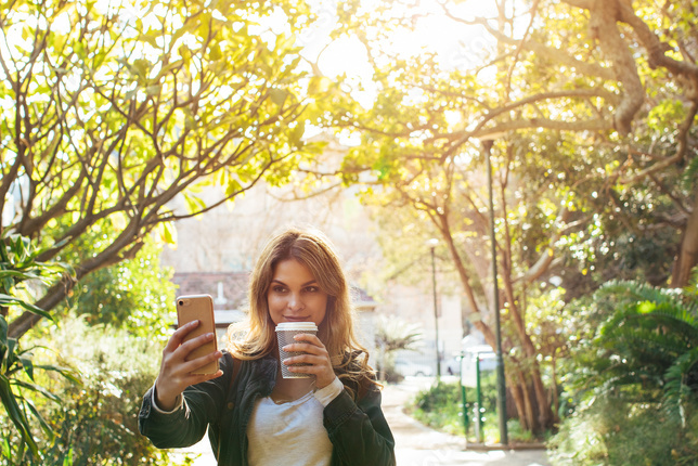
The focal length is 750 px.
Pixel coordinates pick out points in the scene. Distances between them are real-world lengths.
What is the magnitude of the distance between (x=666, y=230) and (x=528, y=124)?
6312 mm

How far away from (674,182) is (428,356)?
40137 millimetres

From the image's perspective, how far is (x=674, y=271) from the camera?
36.0 feet

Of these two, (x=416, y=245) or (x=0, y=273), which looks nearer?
(x=0, y=273)

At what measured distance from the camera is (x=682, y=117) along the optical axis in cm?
1225

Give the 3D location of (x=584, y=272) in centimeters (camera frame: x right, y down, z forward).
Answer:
(456, 77, 1440)

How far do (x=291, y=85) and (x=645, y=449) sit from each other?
14.2 ft

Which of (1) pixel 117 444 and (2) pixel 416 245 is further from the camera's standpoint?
(2) pixel 416 245

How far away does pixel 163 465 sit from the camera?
23.5 feet

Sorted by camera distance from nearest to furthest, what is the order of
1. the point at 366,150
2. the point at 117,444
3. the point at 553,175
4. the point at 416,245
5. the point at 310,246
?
the point at 310,246 < the point at 117,444 < the point at 366,150 < the point at 553,175 < the point at 416,245

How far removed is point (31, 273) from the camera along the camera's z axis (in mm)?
3198

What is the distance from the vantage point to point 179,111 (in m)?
6.07

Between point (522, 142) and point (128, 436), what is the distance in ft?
28.3

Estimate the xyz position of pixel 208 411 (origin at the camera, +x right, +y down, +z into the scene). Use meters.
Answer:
(-0.42, 0.54, 2.27)

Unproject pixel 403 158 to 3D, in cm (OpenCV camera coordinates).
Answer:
(79, -106, 1079)

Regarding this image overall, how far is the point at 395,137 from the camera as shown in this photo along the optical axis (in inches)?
400

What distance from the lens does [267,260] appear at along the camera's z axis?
2467 mm

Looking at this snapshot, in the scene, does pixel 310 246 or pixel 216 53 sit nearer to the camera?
pixel 310 246

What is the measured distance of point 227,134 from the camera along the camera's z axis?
5217 millimetres

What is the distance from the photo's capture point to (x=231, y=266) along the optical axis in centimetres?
4562

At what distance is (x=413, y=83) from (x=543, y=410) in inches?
292

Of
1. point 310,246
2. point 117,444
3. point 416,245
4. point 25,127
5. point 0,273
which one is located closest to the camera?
point 310,246

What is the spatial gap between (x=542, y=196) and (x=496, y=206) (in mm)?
4069
